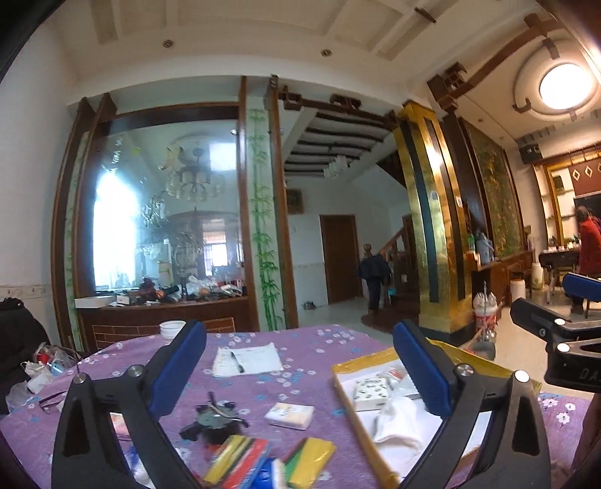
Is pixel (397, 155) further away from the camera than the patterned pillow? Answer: patterned pillow not visible
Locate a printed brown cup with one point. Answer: can't see any printed brown cup
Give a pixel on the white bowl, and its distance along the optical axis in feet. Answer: (171, 326), 2ft
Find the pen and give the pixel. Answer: (240, 366)
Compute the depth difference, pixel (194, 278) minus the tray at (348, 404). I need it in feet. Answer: ~3ft
